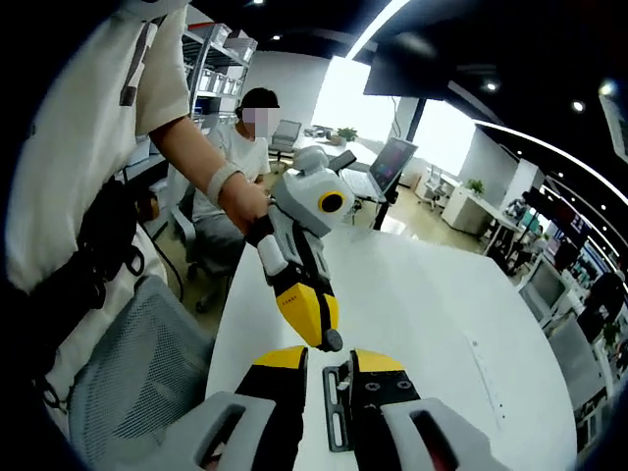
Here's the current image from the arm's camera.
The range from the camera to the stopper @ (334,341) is 6 in.
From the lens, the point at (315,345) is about 6 in away.
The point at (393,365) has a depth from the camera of 3 in.
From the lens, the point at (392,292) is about 20 in away.
